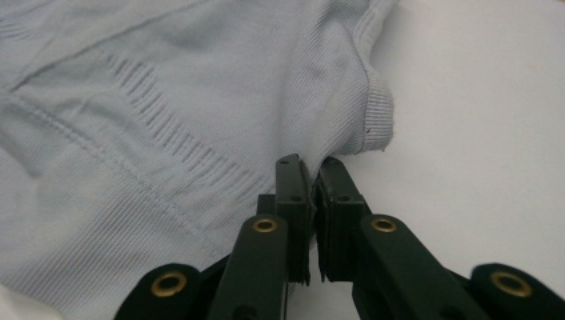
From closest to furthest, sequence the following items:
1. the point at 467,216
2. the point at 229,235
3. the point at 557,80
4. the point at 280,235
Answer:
the point at 280,235 → the point at 229,235 → the point at 467,216 → the point at 557,80

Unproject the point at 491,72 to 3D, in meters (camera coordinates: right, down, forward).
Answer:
(0.143, -0.060, 0.197)

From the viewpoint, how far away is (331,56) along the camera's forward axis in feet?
0.461

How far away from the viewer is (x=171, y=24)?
17.8cm

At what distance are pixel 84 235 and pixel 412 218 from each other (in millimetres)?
140

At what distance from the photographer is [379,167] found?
0.151 m

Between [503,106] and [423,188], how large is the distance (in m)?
0.090

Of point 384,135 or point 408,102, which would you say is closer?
point 384,135

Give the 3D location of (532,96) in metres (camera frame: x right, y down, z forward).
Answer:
(0.162, -0.041, 0.186)

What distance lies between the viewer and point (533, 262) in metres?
0.128

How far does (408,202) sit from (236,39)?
0.136 meters

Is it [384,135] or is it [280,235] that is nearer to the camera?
[280,235]

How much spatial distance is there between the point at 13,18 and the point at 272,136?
7.91 inches

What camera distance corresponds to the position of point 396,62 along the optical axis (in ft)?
0.648

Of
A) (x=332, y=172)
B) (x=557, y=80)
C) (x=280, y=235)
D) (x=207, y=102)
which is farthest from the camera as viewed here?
(x=557, y=80)

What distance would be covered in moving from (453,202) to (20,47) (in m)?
0.265

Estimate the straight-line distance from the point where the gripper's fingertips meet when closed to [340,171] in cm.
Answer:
2.0

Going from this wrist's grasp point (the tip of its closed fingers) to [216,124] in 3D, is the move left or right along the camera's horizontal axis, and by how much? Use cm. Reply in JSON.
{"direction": "left", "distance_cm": 4.4}

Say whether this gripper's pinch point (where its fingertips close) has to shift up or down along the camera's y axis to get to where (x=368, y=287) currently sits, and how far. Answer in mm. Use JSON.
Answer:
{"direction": "down", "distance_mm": 24}

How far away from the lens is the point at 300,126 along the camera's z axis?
0.127m

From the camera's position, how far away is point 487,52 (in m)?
0.209

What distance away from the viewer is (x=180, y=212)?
12.4cm

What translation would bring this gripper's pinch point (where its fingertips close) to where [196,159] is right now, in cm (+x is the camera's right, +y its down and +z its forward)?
(-5.1, -0.7, 3.0)

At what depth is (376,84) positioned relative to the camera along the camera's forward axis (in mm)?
112

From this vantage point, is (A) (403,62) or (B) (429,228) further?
(A) (403,62)

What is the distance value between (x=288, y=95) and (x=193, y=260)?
0.083 metres

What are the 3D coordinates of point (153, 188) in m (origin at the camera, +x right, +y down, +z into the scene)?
(-0.057, 0.013, 0.130)
